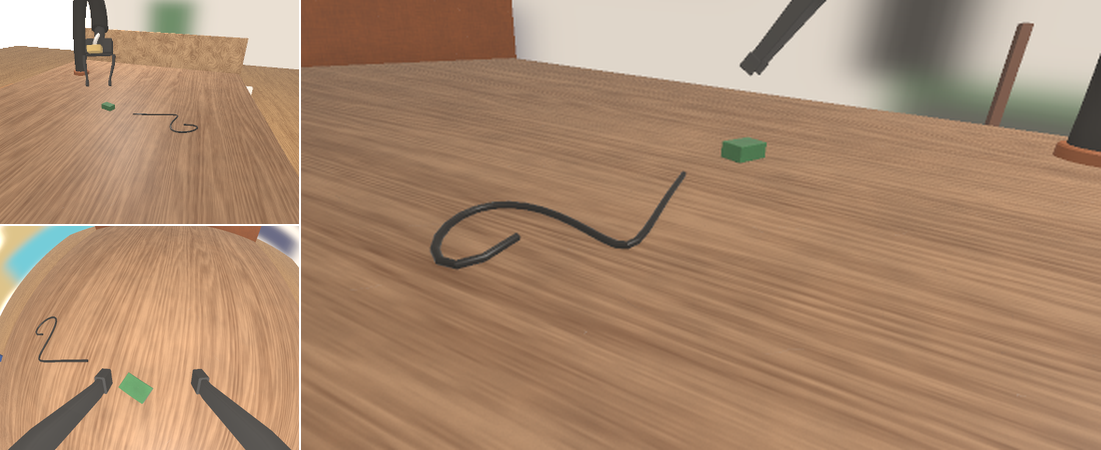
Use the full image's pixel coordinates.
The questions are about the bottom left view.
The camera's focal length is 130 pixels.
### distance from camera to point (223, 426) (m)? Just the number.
0.155

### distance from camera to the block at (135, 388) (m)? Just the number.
0.183

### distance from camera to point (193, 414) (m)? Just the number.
0.173

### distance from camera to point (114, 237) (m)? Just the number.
0.499

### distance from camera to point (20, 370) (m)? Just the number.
0.234

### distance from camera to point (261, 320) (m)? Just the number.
0.229

